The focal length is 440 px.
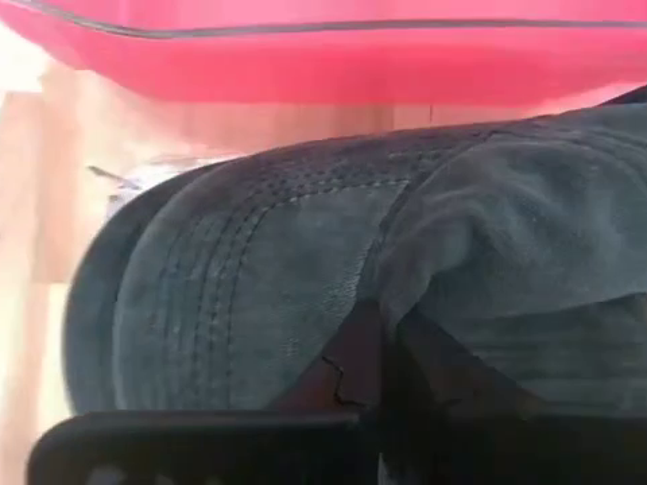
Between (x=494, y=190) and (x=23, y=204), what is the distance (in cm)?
17.4

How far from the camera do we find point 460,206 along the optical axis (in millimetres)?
102

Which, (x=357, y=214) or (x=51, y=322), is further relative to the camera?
(x=51, y=322)

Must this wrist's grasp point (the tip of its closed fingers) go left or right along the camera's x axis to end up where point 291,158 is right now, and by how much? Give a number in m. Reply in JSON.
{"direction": "left", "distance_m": 0.024}

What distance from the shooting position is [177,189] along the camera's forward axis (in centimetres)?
12.8

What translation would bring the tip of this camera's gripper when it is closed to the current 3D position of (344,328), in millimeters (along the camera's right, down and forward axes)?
(-11, -3, -22)

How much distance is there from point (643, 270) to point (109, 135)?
7.23 inches

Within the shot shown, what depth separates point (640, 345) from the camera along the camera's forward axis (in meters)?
0.110

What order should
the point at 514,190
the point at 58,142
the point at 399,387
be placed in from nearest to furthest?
the point at 399,387 < the point at 514,190 < the point at 58,142

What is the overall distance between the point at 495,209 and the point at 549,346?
0.041 metres

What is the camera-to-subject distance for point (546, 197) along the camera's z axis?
102 millimetres

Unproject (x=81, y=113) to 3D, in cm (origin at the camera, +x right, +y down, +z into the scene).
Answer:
(-9.5, -5.0, 17.4)

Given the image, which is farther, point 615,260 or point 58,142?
point 58,142

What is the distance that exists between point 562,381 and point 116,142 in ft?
0.574

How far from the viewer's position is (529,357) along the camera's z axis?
11.0cm

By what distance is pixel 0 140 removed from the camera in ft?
0.570

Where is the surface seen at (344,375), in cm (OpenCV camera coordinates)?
(0.3, 2.0, 6.7)

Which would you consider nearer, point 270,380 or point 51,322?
point 270,380

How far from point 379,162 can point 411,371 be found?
62mm

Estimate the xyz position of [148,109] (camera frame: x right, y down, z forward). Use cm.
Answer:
(-6.9, -5.2, 17.4)

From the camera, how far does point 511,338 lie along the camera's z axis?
0.361ft

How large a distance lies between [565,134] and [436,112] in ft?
0.241

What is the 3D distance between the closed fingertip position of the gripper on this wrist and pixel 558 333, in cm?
4.7

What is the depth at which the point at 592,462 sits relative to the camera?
0.035 m

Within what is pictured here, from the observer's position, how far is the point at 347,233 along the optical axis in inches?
4.36

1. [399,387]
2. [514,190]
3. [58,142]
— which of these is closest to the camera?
[399,387]

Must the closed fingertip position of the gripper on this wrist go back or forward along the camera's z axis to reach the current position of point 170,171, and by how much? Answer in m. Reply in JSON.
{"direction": "forward", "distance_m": 0.067}
